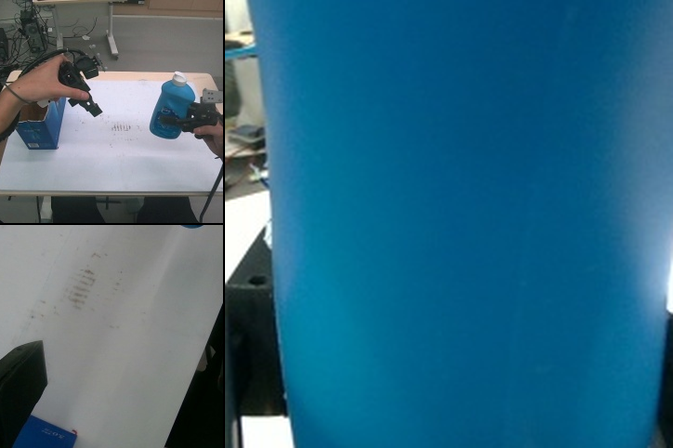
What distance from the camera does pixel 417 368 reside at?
0.184 ft

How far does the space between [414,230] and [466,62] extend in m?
0.018

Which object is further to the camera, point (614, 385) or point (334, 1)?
point (614, 385)

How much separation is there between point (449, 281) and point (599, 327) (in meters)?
0.020

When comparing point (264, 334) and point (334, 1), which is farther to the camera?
point (264, 334)

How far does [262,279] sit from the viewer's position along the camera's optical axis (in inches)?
3.32

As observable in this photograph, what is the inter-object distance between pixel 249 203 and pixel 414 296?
25.54 inches

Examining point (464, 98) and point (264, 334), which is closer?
point (464, 98)

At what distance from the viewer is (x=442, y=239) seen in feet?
0.164

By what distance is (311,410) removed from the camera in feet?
0.213

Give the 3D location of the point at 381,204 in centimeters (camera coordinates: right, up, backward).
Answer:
(-0.7, 0.2, -5.0)

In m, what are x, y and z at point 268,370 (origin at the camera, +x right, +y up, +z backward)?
(-0.032, -0.026, -0.079)

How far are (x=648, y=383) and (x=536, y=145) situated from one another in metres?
0.041

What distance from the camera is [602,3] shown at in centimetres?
4.3

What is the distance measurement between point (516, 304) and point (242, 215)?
61.7 cm

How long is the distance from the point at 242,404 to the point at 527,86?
2.86 inches

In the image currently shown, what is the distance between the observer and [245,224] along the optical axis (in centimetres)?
57.7

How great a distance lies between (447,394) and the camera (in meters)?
0.057

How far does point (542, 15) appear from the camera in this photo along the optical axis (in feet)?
0.137

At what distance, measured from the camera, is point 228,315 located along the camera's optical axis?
0.252 feet

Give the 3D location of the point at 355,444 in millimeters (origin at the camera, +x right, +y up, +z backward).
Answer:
(-13, -30, -62)
